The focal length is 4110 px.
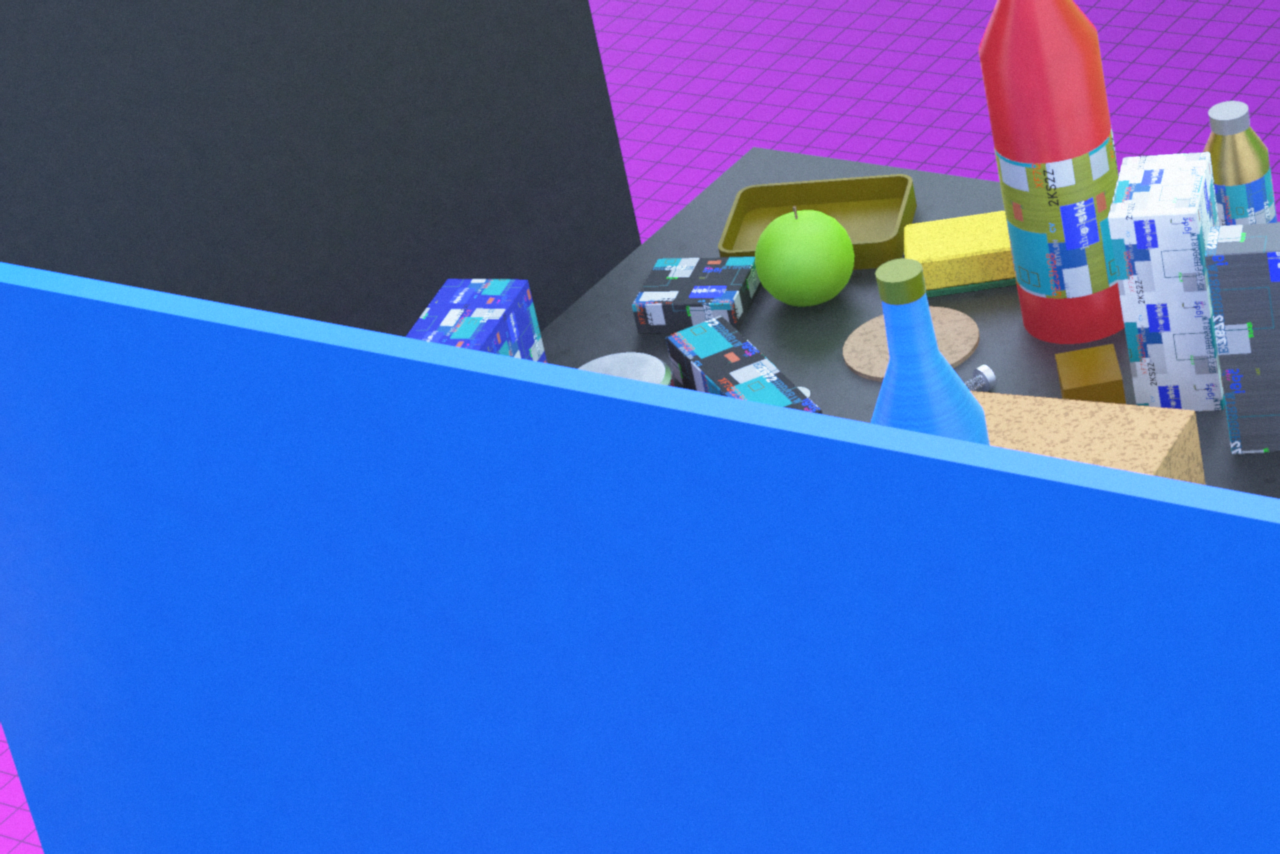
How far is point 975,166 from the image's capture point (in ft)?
16.982

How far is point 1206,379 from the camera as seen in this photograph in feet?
9.706

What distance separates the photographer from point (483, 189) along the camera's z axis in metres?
3.429

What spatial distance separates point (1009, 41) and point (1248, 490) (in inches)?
14.79

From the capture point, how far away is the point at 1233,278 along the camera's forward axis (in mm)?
2840

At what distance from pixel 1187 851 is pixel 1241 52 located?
3189mm

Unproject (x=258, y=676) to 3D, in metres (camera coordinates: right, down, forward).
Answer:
(-0.245, 0.160, 2.640)

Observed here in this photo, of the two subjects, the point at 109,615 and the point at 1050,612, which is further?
the point at 109,615

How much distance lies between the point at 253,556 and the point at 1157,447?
2.083ft

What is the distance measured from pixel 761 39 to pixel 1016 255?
8.409 feet

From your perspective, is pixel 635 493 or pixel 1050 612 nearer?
pixel 1050 612

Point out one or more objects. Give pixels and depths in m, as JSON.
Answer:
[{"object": "sponge", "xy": [962, 253], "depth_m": 3.172}]

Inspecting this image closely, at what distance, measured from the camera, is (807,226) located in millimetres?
3182

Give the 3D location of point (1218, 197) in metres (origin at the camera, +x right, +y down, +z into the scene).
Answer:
(0.438, -0.174, 3.109)

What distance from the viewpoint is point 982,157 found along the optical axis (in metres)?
5.193

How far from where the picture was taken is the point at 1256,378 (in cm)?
287.9

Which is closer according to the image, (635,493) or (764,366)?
(635,493)

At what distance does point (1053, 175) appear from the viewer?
9.898 ft
